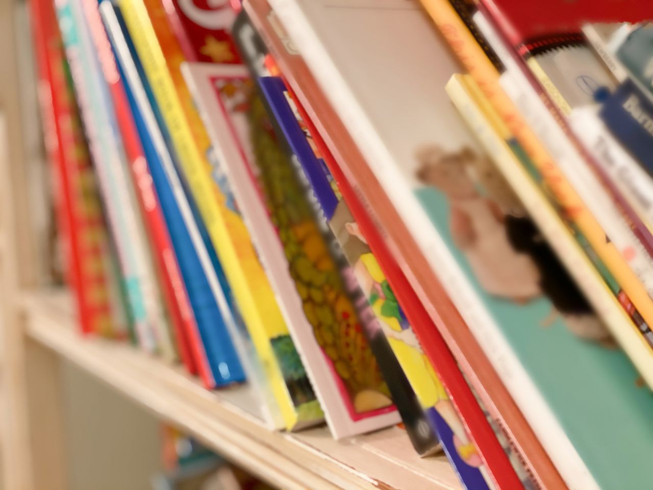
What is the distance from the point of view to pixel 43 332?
29.5 inches

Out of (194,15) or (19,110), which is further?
(19,110)

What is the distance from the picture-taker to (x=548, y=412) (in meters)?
0.24

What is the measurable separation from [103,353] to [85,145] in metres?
0.25

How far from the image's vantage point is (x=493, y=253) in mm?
280

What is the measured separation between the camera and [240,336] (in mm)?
422

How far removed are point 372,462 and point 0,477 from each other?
3.01 feet

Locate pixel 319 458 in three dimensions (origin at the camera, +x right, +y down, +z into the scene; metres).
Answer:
(0.00, 0.14, 0.34)

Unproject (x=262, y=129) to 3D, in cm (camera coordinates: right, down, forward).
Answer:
(-5, -10, 44)

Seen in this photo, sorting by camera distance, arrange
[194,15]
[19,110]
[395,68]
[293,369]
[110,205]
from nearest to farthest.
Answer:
[395,68] < [293,369] < [194,15] < [110,205] < [19,110]

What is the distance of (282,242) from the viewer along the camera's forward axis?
0.39 meters

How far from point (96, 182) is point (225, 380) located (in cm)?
34

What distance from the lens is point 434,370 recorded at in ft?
0.92

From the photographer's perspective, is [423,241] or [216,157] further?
[216,157]

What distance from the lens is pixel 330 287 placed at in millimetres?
389

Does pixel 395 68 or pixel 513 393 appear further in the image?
pixel 395 68

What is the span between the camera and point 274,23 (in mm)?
346

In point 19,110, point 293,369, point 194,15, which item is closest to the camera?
point 293,369

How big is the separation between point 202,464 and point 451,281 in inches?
21.4

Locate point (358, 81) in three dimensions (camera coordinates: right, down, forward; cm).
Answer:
(2, -9, 30)

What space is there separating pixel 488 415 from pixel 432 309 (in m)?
0.06

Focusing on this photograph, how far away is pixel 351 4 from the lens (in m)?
0.33

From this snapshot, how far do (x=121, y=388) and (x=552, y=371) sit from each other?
47 centimetres
